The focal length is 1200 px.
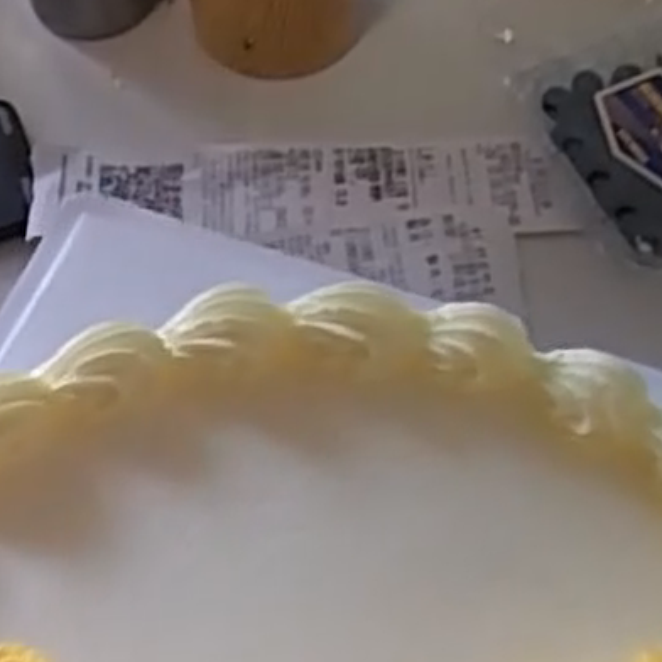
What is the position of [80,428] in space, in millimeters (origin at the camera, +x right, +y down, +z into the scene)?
(-48, 18, 234)

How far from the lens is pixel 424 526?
22.9 cm

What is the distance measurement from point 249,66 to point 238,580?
390 millimetres

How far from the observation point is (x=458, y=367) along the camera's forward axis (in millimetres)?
233

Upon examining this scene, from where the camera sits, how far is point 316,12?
542 mm

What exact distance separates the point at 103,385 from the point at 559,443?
8.8 cm

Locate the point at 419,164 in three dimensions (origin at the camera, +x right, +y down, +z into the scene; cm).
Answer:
(4.1, -7.7, 55.3)

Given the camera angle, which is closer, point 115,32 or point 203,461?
point 203,461

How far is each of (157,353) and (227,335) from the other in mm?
14

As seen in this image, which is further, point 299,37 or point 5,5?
point 5,5

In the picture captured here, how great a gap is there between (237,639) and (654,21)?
43.6 cm

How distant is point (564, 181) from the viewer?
20.97 inches

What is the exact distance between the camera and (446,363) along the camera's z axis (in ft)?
0.767

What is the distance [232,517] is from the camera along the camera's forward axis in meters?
0.229

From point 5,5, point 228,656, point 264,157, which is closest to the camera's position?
point 228,656

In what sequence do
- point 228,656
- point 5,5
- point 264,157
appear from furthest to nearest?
point 5,5 > point 264,157 > point 228,656

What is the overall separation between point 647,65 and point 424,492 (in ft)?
1.238

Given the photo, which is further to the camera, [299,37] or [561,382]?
[299,37]

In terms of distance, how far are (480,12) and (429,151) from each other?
0.277 feet

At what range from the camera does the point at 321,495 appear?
23.1 cm

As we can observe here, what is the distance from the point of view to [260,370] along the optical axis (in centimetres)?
23.6

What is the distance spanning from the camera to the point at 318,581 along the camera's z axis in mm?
224

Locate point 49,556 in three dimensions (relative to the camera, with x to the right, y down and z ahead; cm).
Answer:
(-5.1, 4.1, 22.5)
